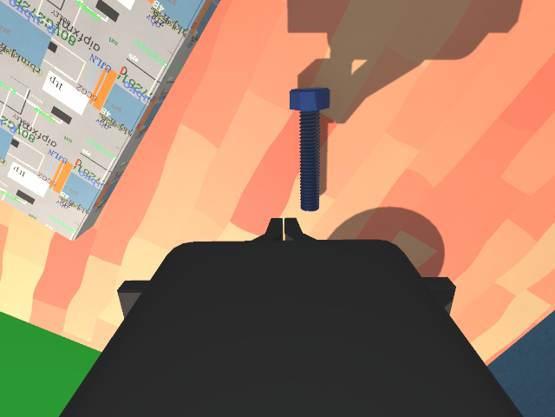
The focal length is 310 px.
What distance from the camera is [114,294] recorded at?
23.8cm

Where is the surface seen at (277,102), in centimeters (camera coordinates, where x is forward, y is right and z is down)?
(17.7, 0.0, -6.0)

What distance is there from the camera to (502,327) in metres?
0.236

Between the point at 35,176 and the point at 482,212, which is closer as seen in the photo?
the point at 35,176

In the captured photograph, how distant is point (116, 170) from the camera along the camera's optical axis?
0.183m

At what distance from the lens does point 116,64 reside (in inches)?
6.00

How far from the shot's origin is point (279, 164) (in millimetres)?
192

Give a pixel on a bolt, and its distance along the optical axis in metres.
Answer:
(310, 141), 0.171 metres

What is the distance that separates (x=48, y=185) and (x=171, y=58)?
10.5 cm

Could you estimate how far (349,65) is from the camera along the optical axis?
16.8 cm

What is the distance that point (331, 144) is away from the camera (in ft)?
0.609

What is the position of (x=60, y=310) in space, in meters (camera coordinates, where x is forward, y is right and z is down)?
(0.247, -0.173, 0.081)

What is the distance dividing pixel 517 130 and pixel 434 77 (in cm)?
5.9

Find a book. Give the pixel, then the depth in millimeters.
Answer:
(83,96), 159 millimeters

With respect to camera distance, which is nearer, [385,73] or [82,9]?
[82,9]

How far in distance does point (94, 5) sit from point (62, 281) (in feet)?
0.630

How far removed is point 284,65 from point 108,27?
86 millimetres

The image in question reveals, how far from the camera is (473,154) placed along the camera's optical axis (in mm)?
184

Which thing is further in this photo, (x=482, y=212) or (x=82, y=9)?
(x=482, y=212)
